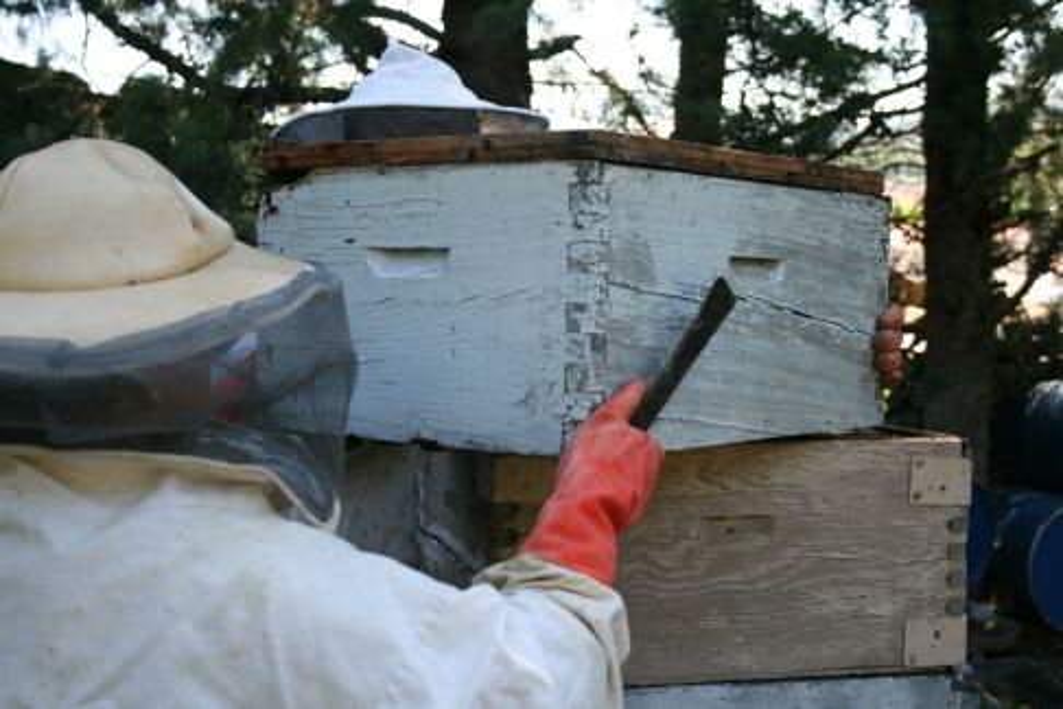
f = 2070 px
How long is the white beekeeper hat at column 410, row 106, measured along its longest visible side?
32cm
Check which of the white beekeeper hat at column 410, row 106 and the white painted hive box at column 587, row 281 is farther from the camera.
The white beekeeper hat
Depth reading at the hive lid?
196cm
Please give distance of the orange rubber glove at column 598, row 489 from the hive lid at column 565, row 149.
36cm
